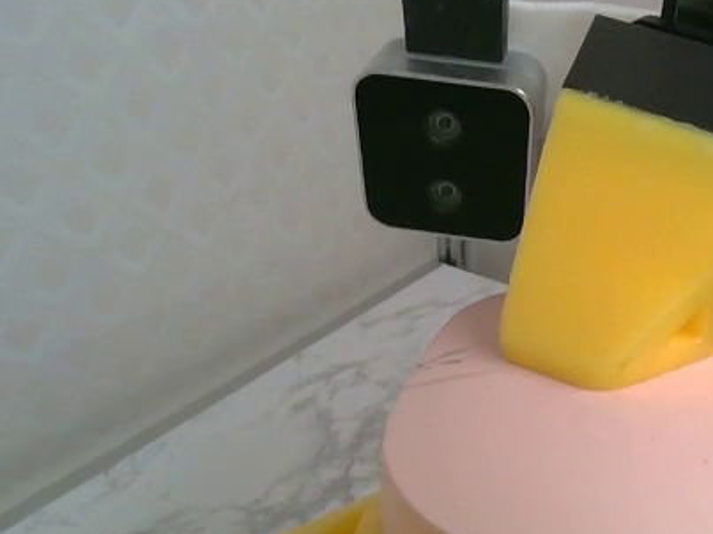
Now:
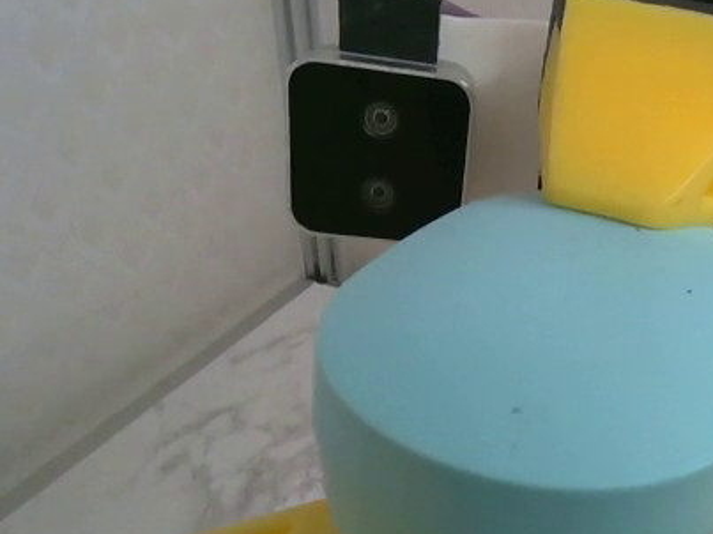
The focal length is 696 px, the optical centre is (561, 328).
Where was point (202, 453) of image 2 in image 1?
[328, 399]
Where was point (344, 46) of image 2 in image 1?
moved
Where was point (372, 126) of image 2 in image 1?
moved
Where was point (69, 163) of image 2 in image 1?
[246, 138]
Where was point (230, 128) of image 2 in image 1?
hidden
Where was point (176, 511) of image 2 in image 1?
[299, 444]
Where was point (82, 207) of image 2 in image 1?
[252, 176]
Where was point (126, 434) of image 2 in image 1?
[269, 376]
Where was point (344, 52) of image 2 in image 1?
moved
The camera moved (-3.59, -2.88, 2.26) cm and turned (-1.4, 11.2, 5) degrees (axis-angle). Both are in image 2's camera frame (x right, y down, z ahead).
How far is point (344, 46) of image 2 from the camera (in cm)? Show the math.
Same point in image 1: it moved, so can't triangulate
Estimated depth ≈ 15.6 cm
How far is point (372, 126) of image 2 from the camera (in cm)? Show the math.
Same point in image 1: it moved, so can't triangulate
Estimated depth ≈ 15.7 cm
